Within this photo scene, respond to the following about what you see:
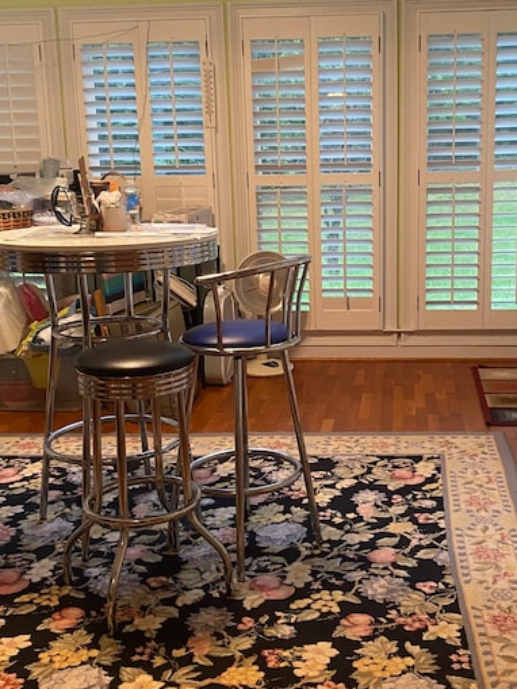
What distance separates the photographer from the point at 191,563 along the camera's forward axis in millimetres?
2749

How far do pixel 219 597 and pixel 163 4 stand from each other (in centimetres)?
363

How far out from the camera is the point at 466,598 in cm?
246

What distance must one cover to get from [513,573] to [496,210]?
279 centimetres

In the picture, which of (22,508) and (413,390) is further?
(413,390)

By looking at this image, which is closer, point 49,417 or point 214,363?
point 49,417

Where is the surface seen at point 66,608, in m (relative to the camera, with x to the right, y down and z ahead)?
(-0.54, 0.75, 2.52)

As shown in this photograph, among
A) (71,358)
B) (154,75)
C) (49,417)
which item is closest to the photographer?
(49,417)

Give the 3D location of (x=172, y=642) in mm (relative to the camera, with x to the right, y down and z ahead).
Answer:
(-225, 787, 2317)

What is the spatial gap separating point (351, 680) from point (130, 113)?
381 centimetres

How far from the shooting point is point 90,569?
2.75 meters

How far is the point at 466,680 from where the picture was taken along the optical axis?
82.0 inches

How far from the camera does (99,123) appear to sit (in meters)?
5.14

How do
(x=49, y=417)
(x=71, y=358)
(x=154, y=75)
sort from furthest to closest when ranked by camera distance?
(x=154, y=75)
(x=71, y=358)
(x=49, y=417)

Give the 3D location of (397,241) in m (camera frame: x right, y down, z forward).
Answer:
(0.82, -0.61, 5.03)

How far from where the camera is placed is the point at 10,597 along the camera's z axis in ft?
8.54

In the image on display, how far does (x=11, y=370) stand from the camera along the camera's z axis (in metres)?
4.41

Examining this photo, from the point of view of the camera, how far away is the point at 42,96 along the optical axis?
5.14 m

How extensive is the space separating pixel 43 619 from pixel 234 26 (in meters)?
3.58

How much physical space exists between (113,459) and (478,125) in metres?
2.87

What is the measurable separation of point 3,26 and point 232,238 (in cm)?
180

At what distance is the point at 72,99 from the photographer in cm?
514

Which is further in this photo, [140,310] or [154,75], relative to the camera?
[154,75]
